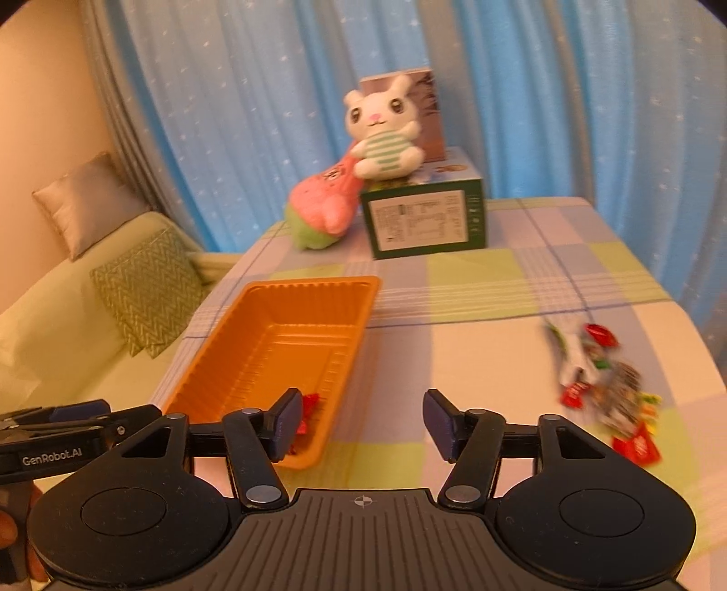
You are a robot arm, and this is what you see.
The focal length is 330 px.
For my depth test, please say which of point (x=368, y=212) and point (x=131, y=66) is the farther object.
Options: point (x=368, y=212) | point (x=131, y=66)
point (x=131, y=66)
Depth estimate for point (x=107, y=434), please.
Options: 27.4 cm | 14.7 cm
14.7 cm
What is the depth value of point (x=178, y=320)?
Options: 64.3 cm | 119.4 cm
119.4 cm
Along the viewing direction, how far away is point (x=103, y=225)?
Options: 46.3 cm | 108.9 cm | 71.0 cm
108.9 cm
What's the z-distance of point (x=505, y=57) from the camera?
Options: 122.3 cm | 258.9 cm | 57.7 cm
57.7 cm
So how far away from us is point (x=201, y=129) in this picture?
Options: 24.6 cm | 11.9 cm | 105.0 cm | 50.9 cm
105.0 cm
